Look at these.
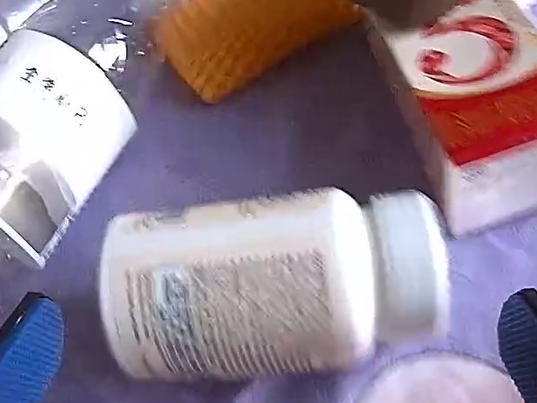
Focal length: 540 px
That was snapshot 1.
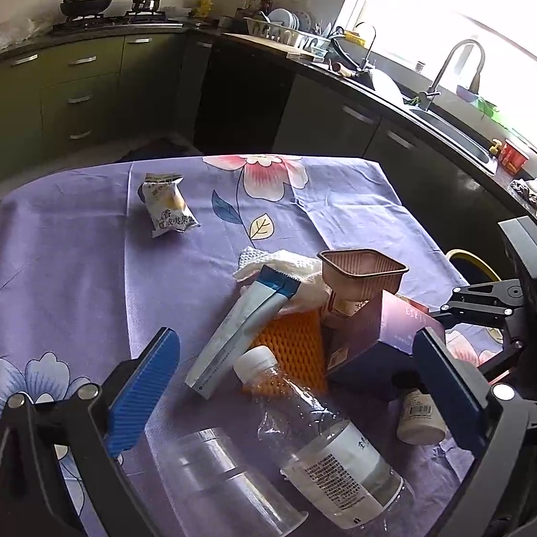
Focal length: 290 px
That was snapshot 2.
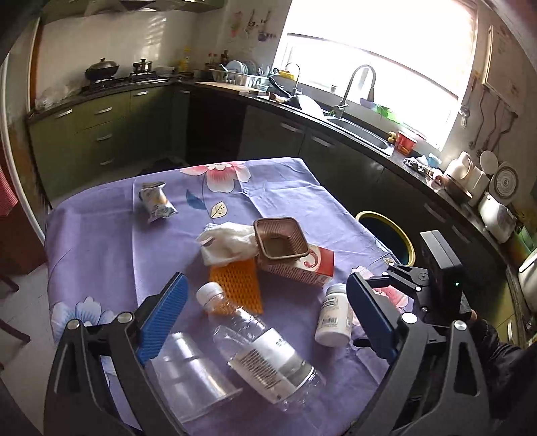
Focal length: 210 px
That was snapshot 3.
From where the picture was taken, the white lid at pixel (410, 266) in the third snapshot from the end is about 11.9 centimeters away.
